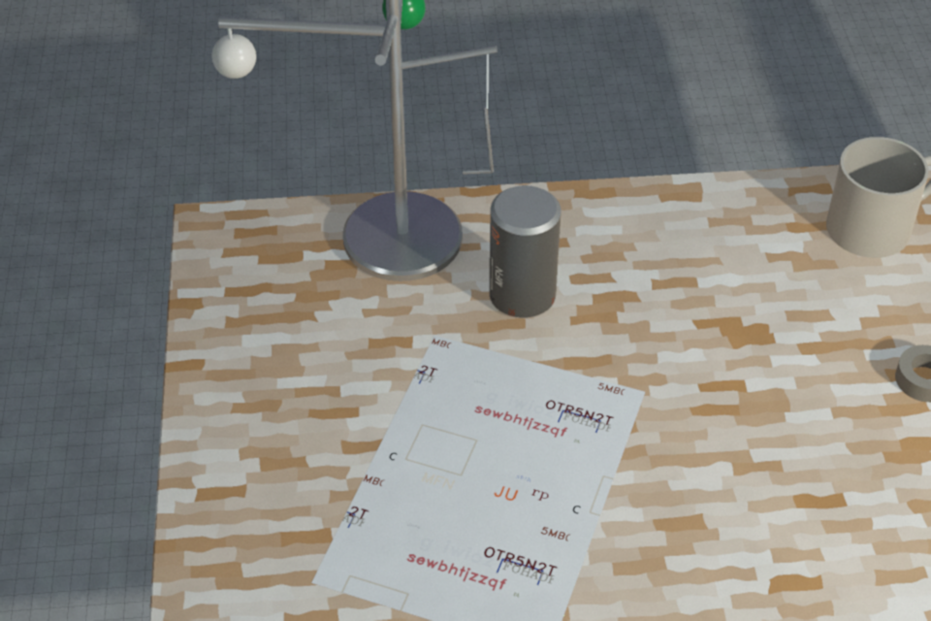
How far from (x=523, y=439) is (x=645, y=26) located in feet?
5.964

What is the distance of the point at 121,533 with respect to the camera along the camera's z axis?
2293 millimetres

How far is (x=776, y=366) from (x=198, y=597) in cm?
57.8

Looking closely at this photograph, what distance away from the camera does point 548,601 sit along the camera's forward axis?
4.337 ft

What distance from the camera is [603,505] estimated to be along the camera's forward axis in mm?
1388

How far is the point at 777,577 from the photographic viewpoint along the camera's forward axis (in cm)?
133.7

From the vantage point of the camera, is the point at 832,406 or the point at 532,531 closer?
the point at 532,531

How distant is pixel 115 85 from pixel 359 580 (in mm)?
1857

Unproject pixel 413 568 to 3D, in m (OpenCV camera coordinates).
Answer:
(-0.044, 0.219, 1.344)

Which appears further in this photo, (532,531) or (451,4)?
(451,4)

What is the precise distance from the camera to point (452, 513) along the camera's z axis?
1382 millimetres

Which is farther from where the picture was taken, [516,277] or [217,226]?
[217,226]

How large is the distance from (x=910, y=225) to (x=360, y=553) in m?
0.649

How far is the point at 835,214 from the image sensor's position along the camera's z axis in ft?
5.221

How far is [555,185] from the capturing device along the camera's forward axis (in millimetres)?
1666

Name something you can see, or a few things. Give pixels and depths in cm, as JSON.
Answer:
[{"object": "ball", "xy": [234, 56], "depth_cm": 142.3}]

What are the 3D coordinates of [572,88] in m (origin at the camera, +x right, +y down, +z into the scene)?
(0.202, -0.417, 2.971)

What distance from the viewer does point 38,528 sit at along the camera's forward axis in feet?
7.542
